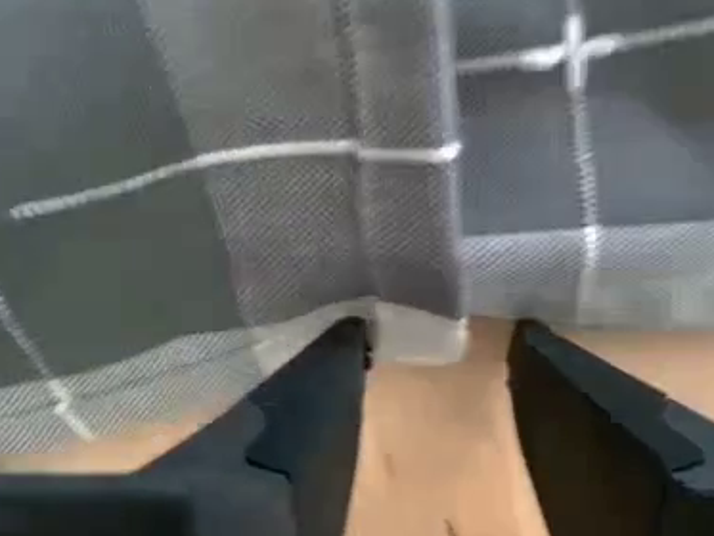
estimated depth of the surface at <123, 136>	10.4 centimeters
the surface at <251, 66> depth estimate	10.0 centimeters
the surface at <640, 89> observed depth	9.5 centimeters
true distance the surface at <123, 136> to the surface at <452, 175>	5.5 centimeters
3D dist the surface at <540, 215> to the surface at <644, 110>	2.3 centimeters
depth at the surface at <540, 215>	10.1 centimeters
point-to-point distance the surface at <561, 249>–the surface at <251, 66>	5.9 centimeters
